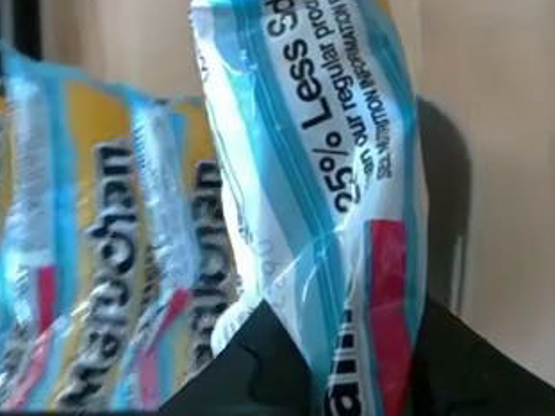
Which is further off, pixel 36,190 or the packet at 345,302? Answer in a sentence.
The more distant is pixel 36,190.
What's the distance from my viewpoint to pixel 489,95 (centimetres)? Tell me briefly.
Roughly 22.2cm.
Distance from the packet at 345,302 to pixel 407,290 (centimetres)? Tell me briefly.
Just about 0.8cm.
